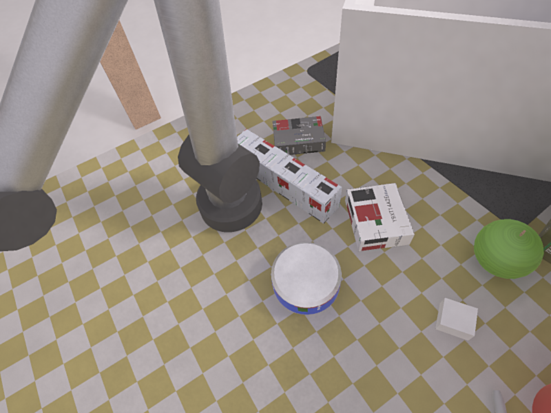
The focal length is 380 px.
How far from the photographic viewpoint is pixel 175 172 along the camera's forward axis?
0.600 m

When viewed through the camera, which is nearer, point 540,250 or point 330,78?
point 540,250

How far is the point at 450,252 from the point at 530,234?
0.093 m

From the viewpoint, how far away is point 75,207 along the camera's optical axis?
575 millimetres

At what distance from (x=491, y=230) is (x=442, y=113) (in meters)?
0.165

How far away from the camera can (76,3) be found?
0.262m

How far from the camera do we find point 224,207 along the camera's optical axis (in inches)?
20.10

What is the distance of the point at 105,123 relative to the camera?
199.7 centimetres

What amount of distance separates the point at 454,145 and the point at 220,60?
366 millimetres

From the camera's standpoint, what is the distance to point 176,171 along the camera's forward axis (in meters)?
0.600

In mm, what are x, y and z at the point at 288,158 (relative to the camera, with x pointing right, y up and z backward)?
(19, 68, -536)

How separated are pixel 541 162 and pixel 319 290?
0.361 metres

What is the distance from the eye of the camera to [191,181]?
58.8 centimetres

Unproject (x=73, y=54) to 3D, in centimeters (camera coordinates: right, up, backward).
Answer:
(-15.2, 11.4, -28.3)

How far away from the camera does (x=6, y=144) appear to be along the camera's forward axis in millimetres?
319

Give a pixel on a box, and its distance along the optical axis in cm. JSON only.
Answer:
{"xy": [293, 178], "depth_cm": 51.6}

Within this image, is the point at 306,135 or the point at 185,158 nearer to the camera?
the point at 185,158

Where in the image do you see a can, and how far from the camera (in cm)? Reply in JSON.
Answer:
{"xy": [306, 278], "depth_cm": 45.0}

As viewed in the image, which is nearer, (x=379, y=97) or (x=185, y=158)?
(x=185, y=158)

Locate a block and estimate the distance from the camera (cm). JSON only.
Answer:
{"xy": [456, 319], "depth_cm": 42.7}
